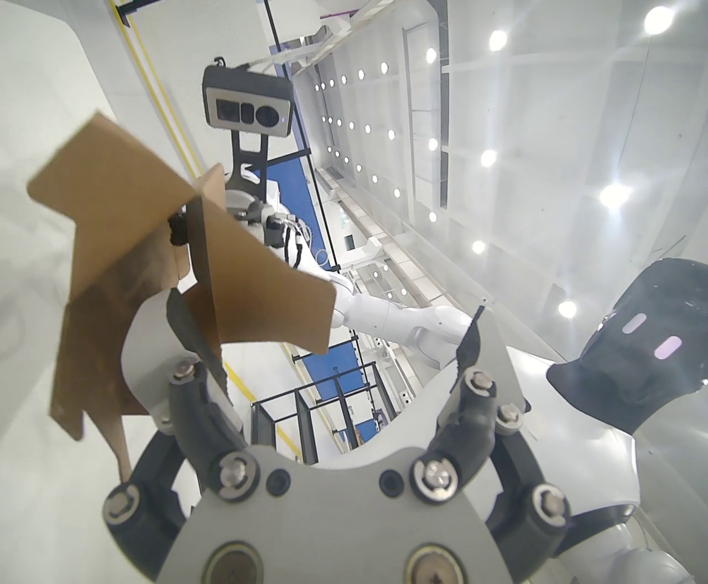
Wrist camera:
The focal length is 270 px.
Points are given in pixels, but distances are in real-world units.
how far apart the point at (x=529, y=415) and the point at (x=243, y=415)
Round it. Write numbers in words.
two hundred seven centimetres
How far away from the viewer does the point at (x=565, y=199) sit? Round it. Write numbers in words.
three hundred seven centimetres
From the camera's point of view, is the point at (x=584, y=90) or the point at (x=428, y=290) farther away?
the point at (x=428, y=290)
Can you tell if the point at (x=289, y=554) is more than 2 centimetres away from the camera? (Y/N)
Y
